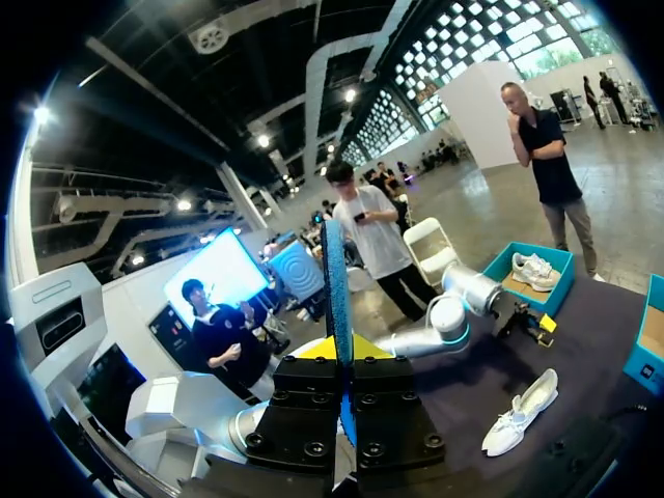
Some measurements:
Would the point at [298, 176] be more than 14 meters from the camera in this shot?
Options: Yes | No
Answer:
No
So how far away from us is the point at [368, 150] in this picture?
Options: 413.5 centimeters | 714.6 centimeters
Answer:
714.6 centimeters
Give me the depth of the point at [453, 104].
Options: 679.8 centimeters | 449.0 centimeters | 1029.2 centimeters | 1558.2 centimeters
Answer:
449.0 centimeters
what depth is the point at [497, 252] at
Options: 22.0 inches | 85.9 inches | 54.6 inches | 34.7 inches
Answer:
85.9 inches
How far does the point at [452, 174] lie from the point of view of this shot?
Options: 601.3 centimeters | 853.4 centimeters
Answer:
601.3 centimeters
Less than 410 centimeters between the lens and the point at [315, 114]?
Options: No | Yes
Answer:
No
